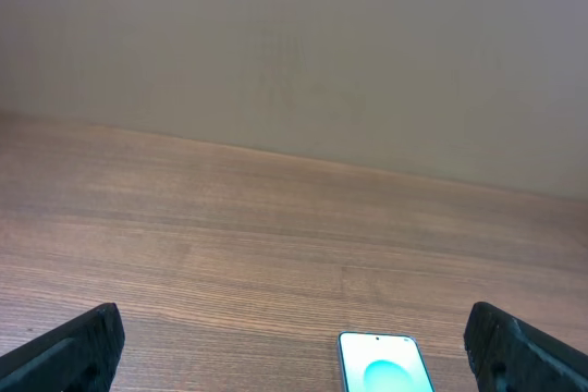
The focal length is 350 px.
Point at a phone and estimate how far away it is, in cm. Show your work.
Position in the image: (381, 363)
Endpoints: (341, 362), (423, 362)
Apparent size = 423 − 341 = 82 px
True size ≈ 6.9 cm
Depth = focal length × true size / apparent size = 350 × 6.9 / 82 = 29.5 cm
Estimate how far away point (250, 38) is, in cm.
53.5
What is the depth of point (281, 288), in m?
0.34
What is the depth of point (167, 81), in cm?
56.7
